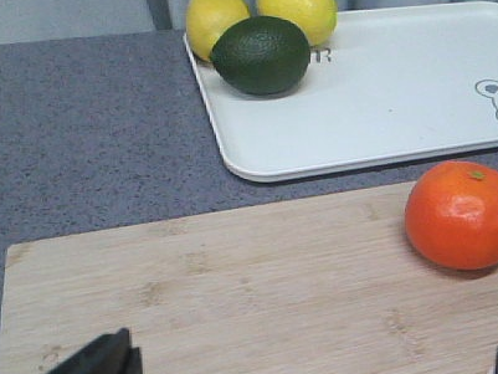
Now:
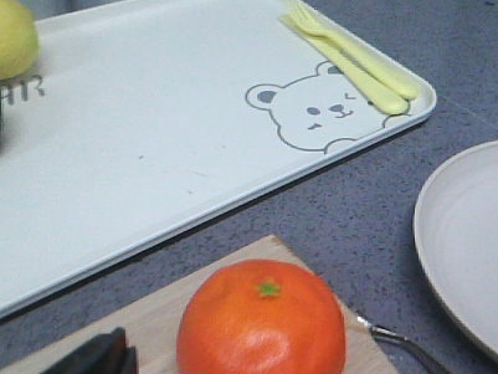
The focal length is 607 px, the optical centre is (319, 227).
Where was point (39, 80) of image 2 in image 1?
[328, 51]
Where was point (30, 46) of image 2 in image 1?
[331, 25]
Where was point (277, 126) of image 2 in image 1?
[496, 109]
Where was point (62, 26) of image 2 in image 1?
[351, 18]
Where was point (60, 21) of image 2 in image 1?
[351, 15]
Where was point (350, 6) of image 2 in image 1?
out of view
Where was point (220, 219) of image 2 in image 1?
[440, 159]
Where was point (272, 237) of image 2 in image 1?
hidden
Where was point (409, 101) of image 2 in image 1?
out of view
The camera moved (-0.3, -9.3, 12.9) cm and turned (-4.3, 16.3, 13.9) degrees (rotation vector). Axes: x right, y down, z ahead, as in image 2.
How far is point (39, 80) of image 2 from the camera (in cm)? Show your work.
Same point in image 1: (328, 51)
Lens distortion: small
Corrected for the turn = (328, 51) rotated by (4.3, -16.3, -13.9) degrees = (98, 16)
Shift in y = 16 - 80 = -64 px
Pixels from centre = 16 - 227 = -211 px
Depth = (focal length * move down - pixels from centre * move ahead) / shift = (607 * (-9.3) - (-211) * 12.9) / (-64) = (-5645.1 - (-2721.9)) / (-64) = -2923.2 / (-64) = 45.7 cm
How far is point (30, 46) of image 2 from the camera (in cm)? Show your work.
Same point in image 1: (331, 25)
Lens distortion: small
Corrected for the turn = (331, 25) rotated by (4.3, -16.3, -13.9) degrees = (94, -13)
Shift in x = 94 - 30 = 64 px
Pixels from centre = 94 - 319 = -225 px
Depth = (focal length * move right - pixels from centre * move ahead) / shift = (607 * (-0.3) - (-225) * 12.9) / 64 = (-182.1 - (-2902.5)) / 64 = 2720.4 / 64 = 42.5 cm
